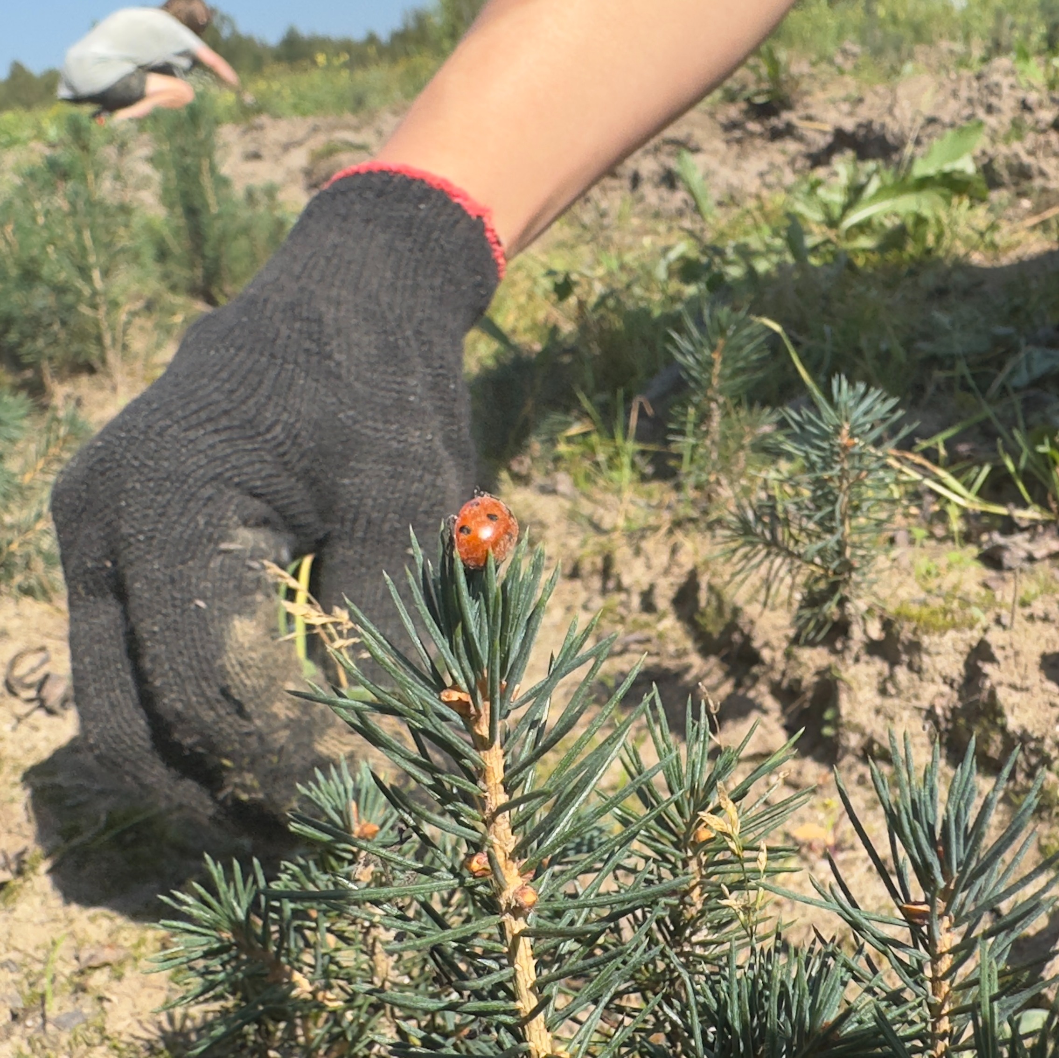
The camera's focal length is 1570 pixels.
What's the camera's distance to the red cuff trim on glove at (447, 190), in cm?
46.9 cm.
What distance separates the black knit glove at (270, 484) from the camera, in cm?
43.3 cm.
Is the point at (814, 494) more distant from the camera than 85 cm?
No.
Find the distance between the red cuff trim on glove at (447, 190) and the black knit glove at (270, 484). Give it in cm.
10.7 cm.
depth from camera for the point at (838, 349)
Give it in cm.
60.3 cm.
